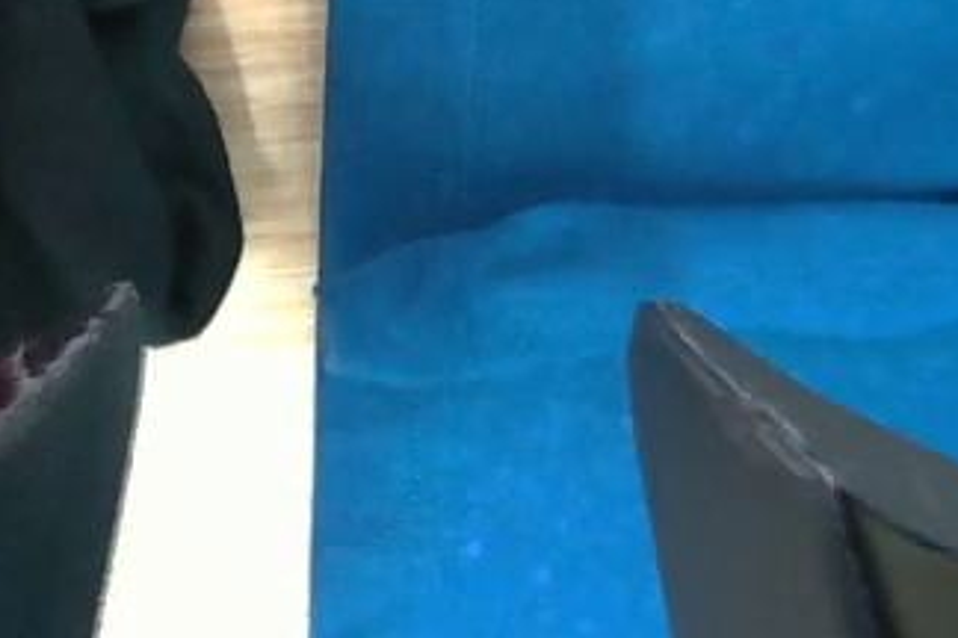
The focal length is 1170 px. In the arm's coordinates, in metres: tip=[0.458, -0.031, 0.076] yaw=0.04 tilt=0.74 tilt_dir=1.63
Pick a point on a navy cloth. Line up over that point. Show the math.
Navy cloth: at (947, 81)
Going straight down, the gripper lands at: (404, 247)
Offset right in the picture ≈ 0.093 m
Offset up in the picture ≈ 0.027 m
Picture right, in the arm's axes = (cos(yaw), sin(yaw)) = (cos(0.04), sin(0.04)) = (0.999, 0.040)
Picture up, in the arm's axes = (-sin(yaw), cos(yaw)) = (-0.040, 0.999)
Move = offset right × picture right + offset up × picture up = 0.093 × (0.999, 0.040) + 0.027 × (-0.040, 0.999) = (0.092, 0.031) m
Goal = tip + move = (0.458, -0.031) + (0.092, 0.031) = (0.550, 0.000) m
Length of the move = √(0.092² + 0.031²) = 0.097 m
Lined up already (within 0.02 m)? 0.097 ≥ 0.02, so no
